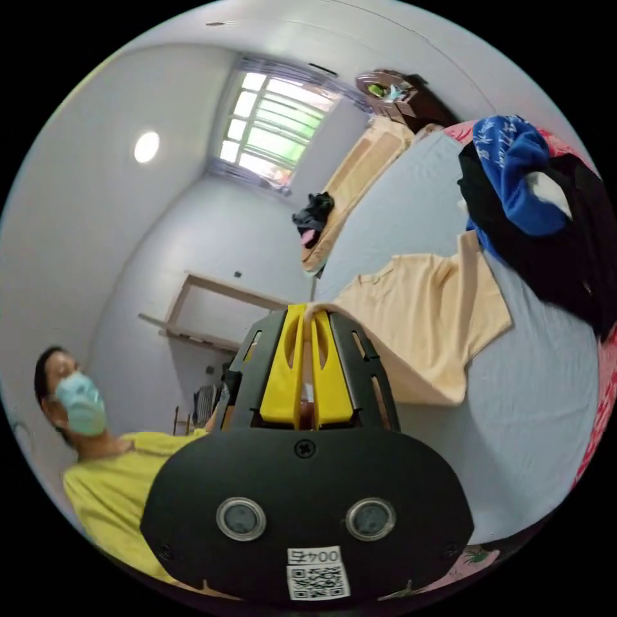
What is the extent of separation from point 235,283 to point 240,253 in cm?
64.7

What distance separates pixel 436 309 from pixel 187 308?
3.39m

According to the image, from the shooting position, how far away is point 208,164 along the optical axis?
123.64 inches

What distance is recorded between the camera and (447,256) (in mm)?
432

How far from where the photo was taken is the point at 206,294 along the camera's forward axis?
2941 millimetres

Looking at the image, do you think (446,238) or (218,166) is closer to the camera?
(446,238)

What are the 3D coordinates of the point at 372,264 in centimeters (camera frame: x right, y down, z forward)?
(30.1, -22.6, 78.5)

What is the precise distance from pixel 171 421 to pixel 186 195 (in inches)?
177.09

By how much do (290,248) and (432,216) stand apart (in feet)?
11.37

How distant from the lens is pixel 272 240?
3.58m

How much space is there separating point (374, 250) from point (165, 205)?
4.18 metres

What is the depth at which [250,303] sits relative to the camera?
3.31 m

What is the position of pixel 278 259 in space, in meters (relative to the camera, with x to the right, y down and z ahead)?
(-0.598, -1.089, 3.510)

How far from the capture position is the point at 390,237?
70.8 centimetres

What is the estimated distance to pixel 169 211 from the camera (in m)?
2.72

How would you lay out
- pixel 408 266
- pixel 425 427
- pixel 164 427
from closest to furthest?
1. pixel 425 427
2. pixel 408 266
3. pixel 164 427

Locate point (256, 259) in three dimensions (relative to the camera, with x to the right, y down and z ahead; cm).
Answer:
(-100.2, -103.4, 332.1)

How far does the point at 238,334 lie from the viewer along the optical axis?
3020 mm

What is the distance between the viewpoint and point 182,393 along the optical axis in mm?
2236

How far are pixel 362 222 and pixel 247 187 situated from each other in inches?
165.90

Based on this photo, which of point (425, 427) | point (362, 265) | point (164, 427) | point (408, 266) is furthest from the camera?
point (164, 427)

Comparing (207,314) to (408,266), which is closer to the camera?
(408,266)

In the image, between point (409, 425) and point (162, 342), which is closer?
point (409, 425)
